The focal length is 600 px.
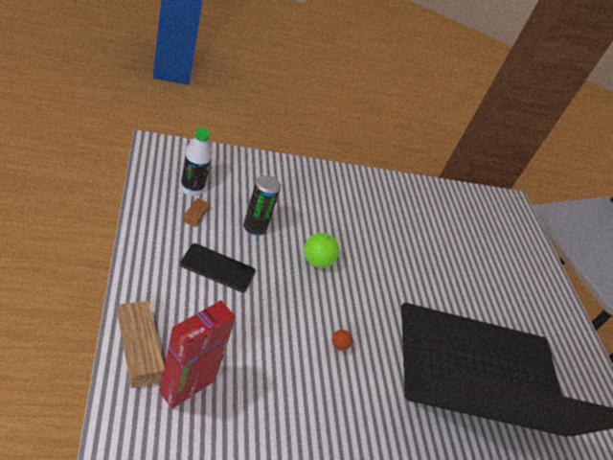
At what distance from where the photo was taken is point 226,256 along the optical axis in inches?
47.74

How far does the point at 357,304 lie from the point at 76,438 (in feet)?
2.684

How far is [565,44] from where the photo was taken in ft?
6.628

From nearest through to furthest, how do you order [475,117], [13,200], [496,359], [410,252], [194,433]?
[194,433], [496,359], [410,252], [13,200], [475,117]

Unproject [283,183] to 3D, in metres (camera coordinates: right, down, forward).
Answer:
(-0.056, -0.111, 1.431)

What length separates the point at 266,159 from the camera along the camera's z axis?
4.847 feet

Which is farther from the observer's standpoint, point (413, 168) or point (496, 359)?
point (413, 168)

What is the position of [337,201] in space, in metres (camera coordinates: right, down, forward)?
(0.075, -0.068, 1.440)

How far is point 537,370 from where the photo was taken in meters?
1.223

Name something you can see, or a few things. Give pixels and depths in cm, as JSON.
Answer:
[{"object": "laptop", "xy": [493, 357], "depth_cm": 121.5}, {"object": "box", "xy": [195, 353], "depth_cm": 87.7}, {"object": "ball", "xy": [342, 339], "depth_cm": 111.2}, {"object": "block", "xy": [140, 344], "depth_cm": 98.8}]

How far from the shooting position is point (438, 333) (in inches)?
48.04

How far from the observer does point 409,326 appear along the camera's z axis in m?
1.212

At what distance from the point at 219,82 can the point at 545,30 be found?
1.424 m

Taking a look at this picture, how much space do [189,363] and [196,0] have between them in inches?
75.01

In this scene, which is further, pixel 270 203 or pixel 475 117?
pixel 475 117

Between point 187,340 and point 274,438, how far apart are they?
25.9 cm

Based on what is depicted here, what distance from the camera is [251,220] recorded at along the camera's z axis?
4.123ft

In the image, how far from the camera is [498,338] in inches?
49.42
